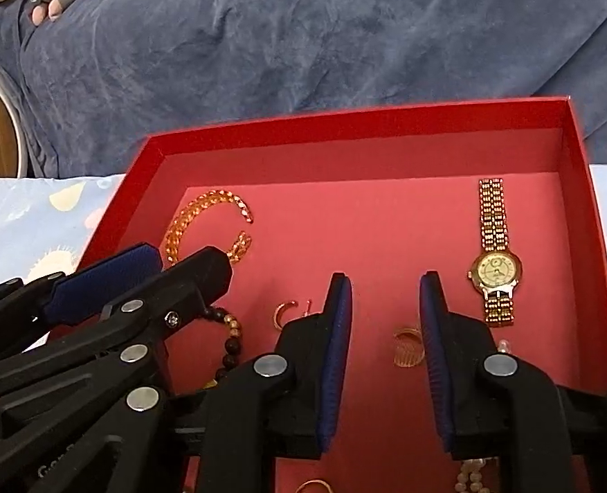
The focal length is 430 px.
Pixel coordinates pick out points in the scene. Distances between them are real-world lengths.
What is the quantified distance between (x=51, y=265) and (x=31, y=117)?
972 millimetres

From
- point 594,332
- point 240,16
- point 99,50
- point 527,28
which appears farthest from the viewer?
point 99,50

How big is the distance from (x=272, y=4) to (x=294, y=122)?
478 mm

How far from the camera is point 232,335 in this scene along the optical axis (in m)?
0.207

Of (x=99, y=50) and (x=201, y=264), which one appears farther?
(x=99, y=50)

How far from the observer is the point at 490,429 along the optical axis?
6.6 cm

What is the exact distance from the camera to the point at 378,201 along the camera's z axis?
0.219 m

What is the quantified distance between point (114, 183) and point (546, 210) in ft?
0.993

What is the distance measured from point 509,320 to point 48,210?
363 millimetres

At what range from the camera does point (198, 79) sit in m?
0.734

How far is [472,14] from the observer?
18.76 inches

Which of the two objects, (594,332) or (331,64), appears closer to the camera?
(594,332)

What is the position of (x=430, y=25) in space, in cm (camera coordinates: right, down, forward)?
(16.9, -30.3, 51.0)

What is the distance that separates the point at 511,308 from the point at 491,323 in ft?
0.034

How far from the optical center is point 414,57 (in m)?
0.551

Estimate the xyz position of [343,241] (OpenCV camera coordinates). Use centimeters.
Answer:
(2.0, -0.2, 21.5)

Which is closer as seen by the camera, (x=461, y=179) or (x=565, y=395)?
(x=565, y=395)

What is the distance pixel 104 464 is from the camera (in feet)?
0.209

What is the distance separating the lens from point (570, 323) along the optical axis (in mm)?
148

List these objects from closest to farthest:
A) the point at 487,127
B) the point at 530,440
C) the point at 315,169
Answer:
the point at 530,440
the point at 487,127
the point at 315,169

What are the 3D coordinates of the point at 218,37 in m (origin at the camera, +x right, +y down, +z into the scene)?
(-0.157, -0.344, 0.652)

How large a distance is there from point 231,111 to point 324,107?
19.2cm

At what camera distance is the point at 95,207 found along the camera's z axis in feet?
1.031
